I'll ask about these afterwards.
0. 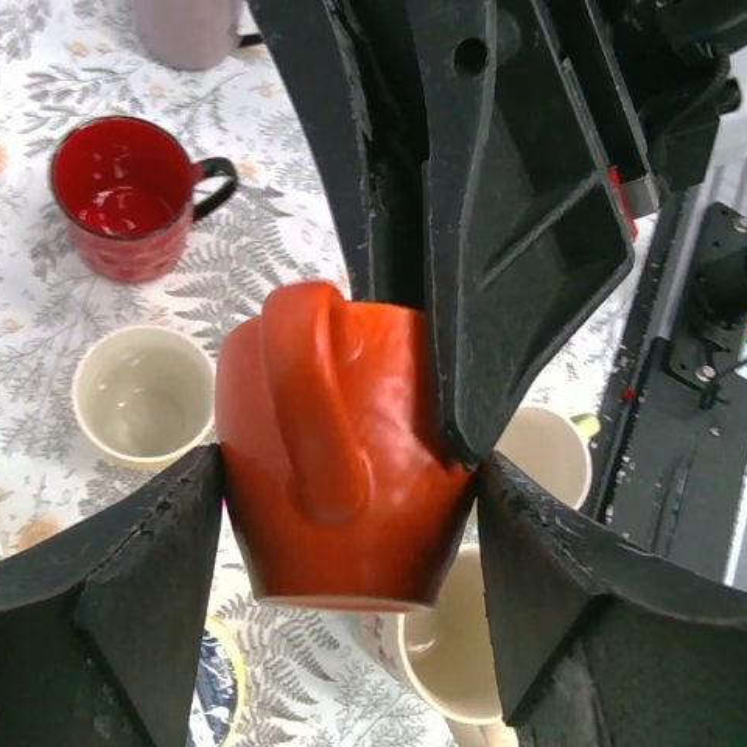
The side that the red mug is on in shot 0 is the left.
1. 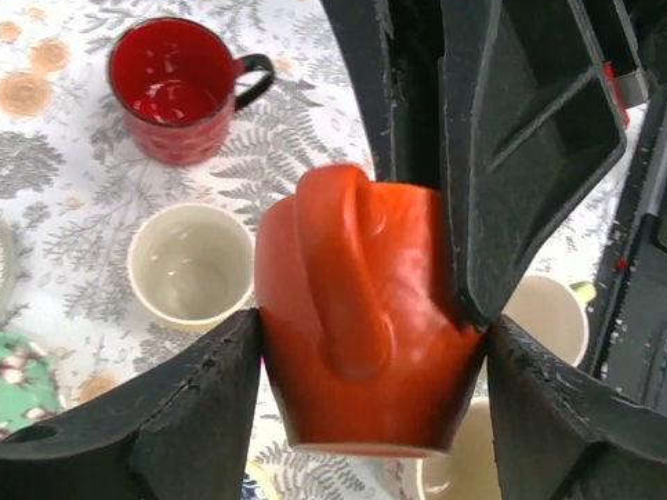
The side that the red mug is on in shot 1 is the left.
